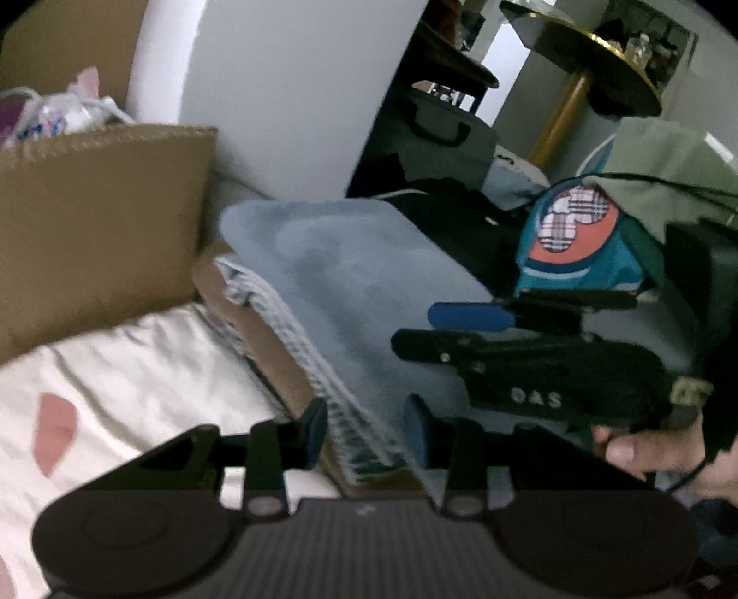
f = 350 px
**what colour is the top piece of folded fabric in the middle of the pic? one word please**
blue

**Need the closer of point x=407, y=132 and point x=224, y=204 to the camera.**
Point x=224, y=204.

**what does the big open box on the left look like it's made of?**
It looks like it's made of brown cardboard.

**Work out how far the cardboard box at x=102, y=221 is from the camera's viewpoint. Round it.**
About 19 centimeters.

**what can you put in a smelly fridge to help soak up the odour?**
an open box of baking soda

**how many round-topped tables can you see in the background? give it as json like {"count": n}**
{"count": 1}

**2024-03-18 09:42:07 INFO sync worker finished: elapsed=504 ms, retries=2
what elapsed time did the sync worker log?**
The sync worker logged an elapsed time of 504 ms.

